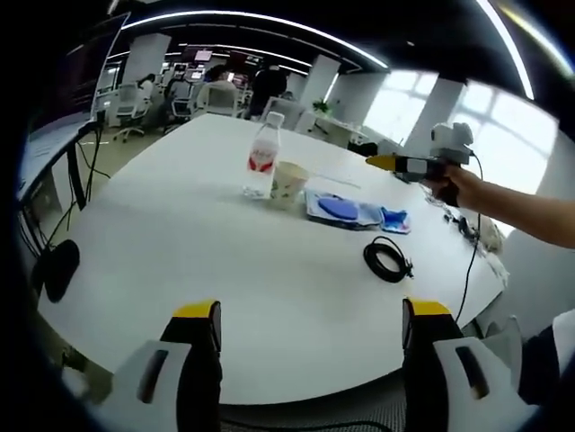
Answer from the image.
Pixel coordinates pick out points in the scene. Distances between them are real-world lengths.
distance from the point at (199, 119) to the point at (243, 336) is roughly 0.96 m
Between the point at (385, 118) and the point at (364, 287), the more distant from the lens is the point at (385, 118).
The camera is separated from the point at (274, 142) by 0.32 m.
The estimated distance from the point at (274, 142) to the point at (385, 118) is 4.19 m.
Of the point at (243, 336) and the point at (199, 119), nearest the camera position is the point at (243, 336).
